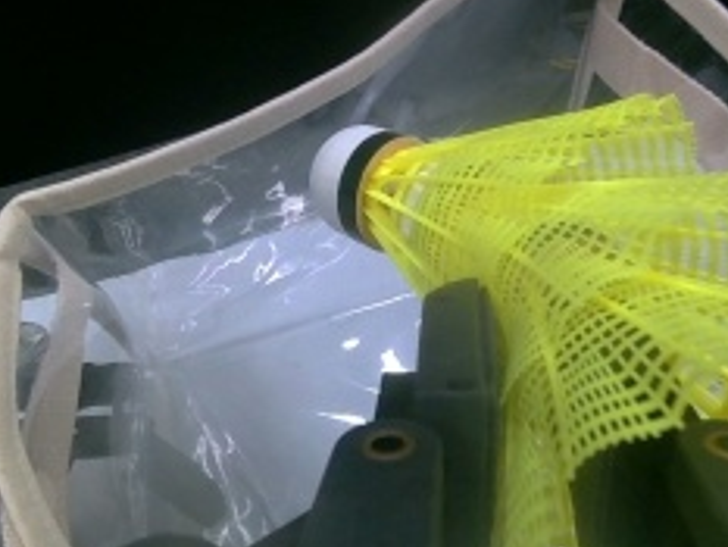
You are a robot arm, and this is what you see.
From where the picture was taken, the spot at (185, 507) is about 0.333 m away.
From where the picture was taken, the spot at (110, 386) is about 0.281 m away.
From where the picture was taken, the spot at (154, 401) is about 0.373 m away.
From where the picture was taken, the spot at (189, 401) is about 0.371 m away.
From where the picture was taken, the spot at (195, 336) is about 0.398 m away.
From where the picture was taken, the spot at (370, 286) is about 0.412 m away.
